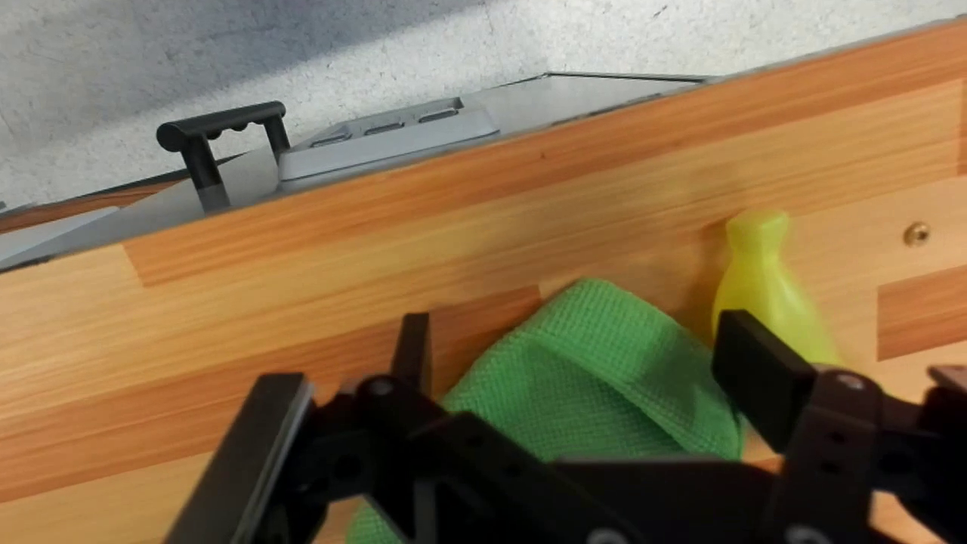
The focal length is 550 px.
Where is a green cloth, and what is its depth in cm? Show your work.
Location: (575, 393)
Endpoints: (469, 371), (710, 368)
Span in pixels = sqrt((710 - 469)^2 + (371 - 368)^2) = 241 px
Actual span ≈ 6.9 cm
Distance from the camera = focal length * actual span / span in pixels = 550 * 6.9 / 241 = 15.7 cm
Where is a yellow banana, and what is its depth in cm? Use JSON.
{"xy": [771, 294], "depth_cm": 14.6}
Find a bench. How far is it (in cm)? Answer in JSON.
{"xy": [339, 257], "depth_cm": 16.6}
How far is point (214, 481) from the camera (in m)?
0.084
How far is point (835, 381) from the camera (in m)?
0.109
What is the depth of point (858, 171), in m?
0.160
